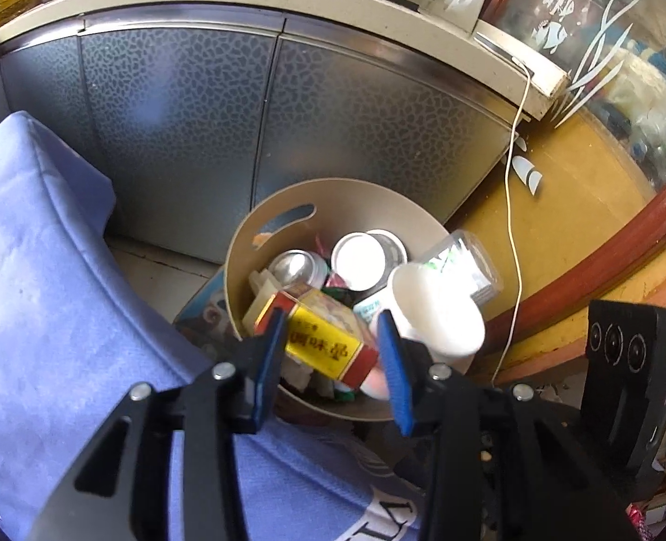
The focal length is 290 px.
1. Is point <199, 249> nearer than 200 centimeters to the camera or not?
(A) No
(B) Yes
(B)
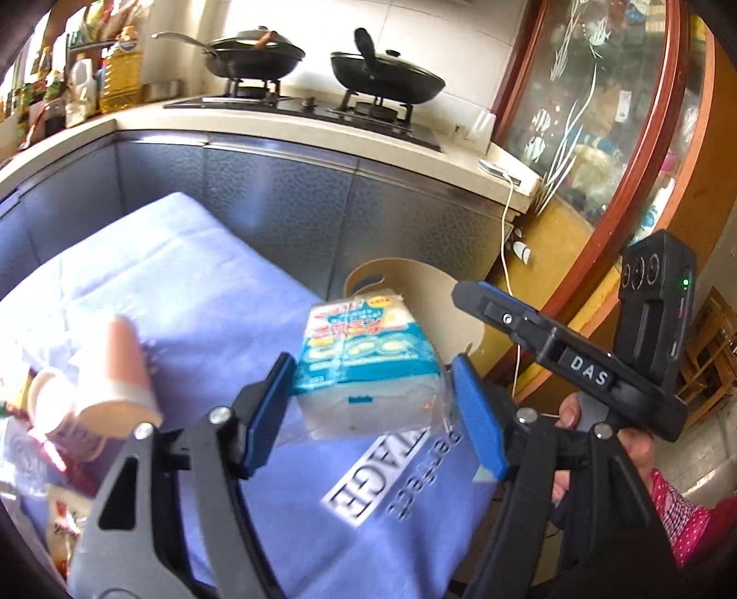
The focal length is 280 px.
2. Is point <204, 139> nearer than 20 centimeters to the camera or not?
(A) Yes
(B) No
(B)
